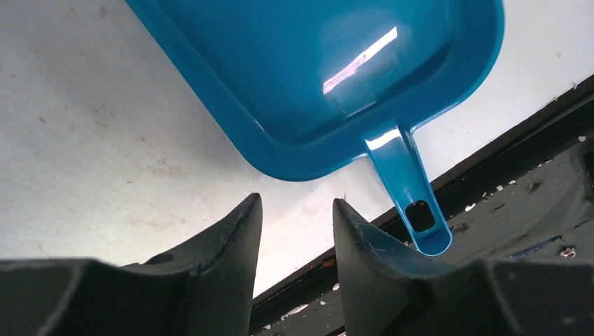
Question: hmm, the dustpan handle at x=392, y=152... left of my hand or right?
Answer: right

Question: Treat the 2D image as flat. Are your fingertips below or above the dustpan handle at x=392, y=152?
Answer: below

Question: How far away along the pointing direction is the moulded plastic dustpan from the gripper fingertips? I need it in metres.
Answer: 0.039

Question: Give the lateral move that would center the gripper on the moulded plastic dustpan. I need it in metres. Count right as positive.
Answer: 0.012

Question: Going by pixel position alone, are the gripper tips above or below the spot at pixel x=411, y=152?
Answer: below

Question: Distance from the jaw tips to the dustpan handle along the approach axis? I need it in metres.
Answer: 0.012

